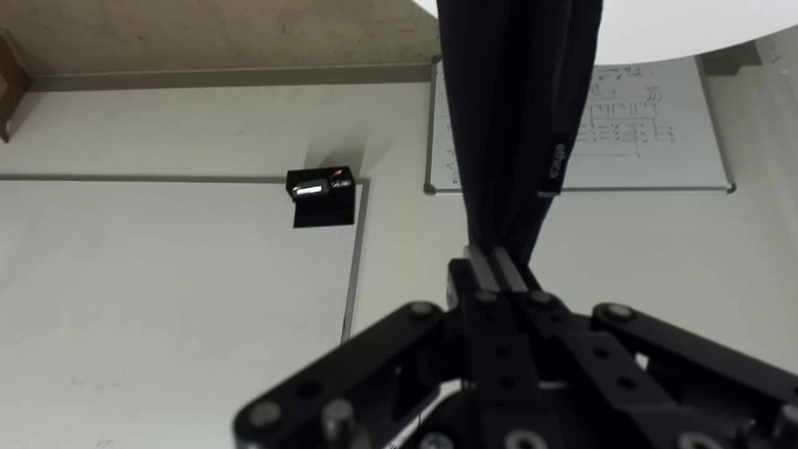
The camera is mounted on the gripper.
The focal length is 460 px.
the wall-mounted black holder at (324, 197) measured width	0.2 meters
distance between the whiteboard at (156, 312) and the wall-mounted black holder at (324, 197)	0.6 meters
